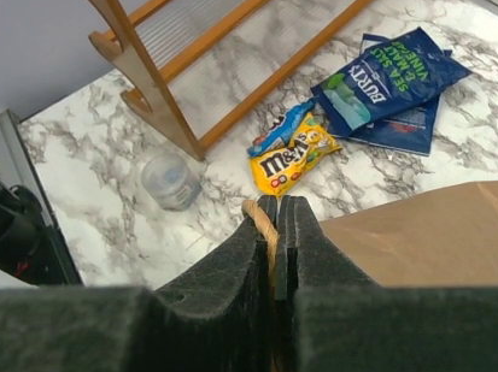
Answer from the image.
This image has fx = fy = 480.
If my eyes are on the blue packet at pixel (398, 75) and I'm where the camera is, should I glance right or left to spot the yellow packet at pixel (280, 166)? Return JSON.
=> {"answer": "left"}
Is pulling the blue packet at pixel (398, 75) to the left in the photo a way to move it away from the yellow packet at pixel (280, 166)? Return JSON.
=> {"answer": "no"}
